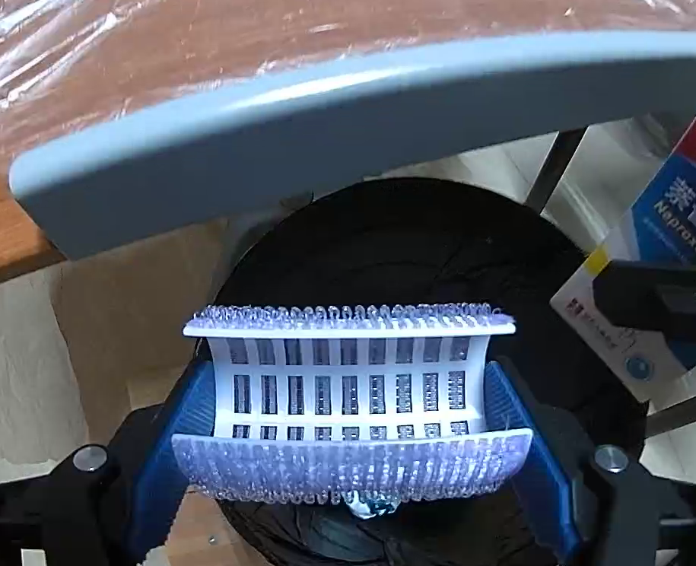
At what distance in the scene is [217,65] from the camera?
135mm

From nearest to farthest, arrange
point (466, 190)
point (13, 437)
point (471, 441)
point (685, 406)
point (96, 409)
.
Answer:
point (471, 441) < point (466, 190) < point (13, 437) < point (685, 406) < point (96, 409)

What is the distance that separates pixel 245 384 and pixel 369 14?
5.24 inches

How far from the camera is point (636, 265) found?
4.00 inches

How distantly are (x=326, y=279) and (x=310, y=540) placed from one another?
149 mm

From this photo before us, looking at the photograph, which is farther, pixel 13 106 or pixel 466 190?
pixel 466 190

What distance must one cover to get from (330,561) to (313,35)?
0.760 ft

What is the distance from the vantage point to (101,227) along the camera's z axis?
114 mm

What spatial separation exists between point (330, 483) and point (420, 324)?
0.120 ft

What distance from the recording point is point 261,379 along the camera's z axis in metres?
0.10

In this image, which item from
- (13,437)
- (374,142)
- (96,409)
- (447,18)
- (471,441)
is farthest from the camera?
(96,409)

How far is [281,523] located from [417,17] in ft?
0.77

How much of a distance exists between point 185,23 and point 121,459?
149mm

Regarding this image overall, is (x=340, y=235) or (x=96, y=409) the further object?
(x=96, y=409)

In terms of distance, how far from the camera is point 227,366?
99 millimetres

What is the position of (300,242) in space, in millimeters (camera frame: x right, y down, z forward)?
(-26, -23, 259)

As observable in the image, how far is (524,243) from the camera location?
0.886 feet

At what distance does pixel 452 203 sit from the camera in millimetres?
270

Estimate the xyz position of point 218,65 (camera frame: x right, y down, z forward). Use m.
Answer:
(-0.042, -0.070, 0.135)

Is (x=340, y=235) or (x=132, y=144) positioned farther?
(x=340, y=235)

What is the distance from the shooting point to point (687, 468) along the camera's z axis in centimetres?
77.4

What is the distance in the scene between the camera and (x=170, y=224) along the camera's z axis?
0.408 ft

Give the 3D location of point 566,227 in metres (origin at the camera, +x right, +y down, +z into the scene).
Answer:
(0.530, -0.128, 1.043)
